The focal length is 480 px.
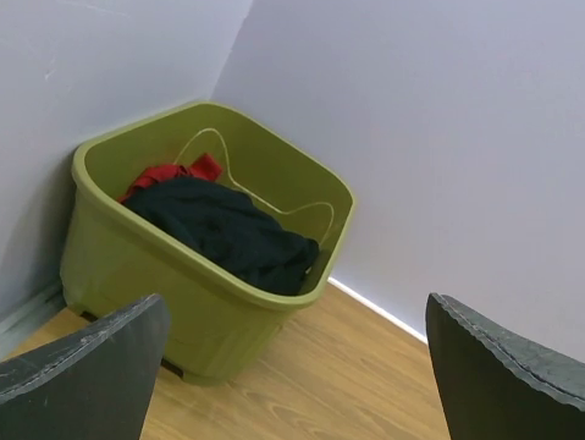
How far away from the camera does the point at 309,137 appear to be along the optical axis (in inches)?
30.22

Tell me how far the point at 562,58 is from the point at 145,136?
21.52 inches

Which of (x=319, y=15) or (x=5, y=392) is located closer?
(x=5, y=392)

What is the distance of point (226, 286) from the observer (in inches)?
16.44

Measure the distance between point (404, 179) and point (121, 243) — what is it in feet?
1.520

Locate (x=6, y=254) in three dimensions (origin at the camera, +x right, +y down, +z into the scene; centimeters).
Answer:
(-27.1, 3.3, 46.2)

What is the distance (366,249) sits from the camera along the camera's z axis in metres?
0.814

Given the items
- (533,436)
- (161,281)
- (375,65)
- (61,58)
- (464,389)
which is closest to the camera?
(533,436)

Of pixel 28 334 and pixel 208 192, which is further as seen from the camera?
pixel 208 192

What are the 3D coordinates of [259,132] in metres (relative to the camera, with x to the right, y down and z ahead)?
(-0.050, -0.135, 0.756)

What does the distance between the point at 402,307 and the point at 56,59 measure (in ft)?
2.140

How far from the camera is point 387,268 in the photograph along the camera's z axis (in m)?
0.815

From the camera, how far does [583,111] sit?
0.647 m

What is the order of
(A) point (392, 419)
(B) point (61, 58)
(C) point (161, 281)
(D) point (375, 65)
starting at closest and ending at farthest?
(B) point (61, 58)
(C) point (161, 281)
(A) point (392, 419)
(D) point (375, 65)

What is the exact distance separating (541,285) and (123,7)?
2.306 feet

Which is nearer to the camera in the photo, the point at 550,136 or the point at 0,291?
the point at 0,291

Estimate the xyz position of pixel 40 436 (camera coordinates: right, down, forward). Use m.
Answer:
(-0.044, 0.038, 0.083)

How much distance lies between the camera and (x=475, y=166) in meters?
0.714

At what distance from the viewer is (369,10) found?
671 millimetres

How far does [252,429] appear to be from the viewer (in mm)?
506

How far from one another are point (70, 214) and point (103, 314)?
12.1 cm

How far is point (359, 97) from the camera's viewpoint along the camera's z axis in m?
0.722

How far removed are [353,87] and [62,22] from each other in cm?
44.1
